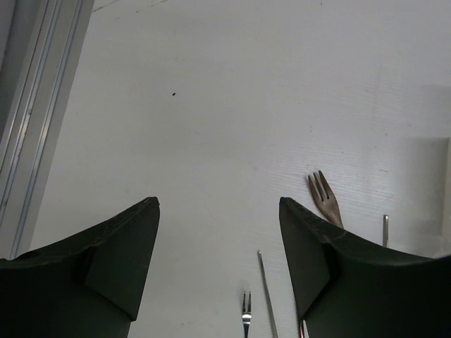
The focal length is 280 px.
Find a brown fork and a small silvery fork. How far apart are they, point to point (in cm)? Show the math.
Brown fork: pixel (321, 193), depth: about 31.8 cm
Small silvery fork: pixel (246, 316), depth: about 30.6 cm
Gap across the image: about 16.2 cm
Depth gap = 31.8 - 30.6 = 1.2 cm
Straight-line distance = sqrt(gap across the image^2 + depth gap^2) = sqrt(16.2^2 + 1.2^2) = 16.2 cm
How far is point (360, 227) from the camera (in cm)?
31.4
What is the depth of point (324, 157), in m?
0.326
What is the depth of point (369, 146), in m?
0.326
